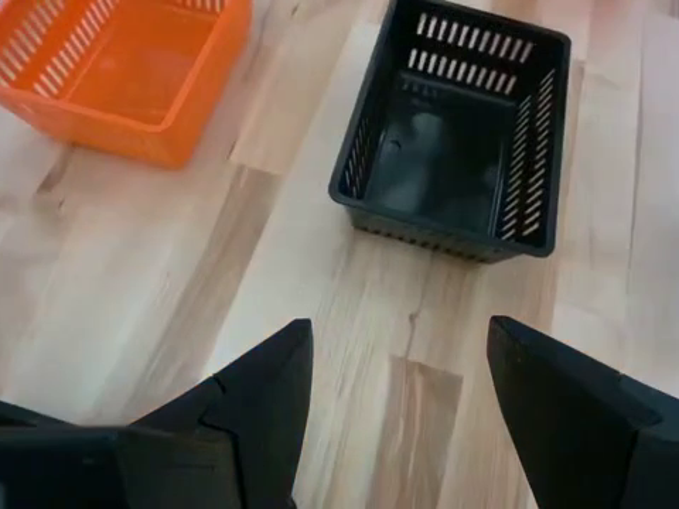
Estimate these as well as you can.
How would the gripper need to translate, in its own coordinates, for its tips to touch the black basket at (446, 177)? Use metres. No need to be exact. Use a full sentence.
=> Reaching the black basket at (446, 177) means the fingers travel 0.04 metres right, 0.01 metres up and 0.19 metres forward.
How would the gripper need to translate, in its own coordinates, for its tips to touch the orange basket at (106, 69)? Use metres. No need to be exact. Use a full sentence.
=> Reaching the orange basket at (106, 69) means the fingers travel 0.17 metres left, 0.07 metres up and 0.22 metres forward.
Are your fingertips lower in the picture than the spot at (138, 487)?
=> No.
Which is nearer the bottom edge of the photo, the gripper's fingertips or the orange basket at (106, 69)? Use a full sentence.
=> The gripper's fingertips are closer to the bottom edge than the orange basket at (106, 69).
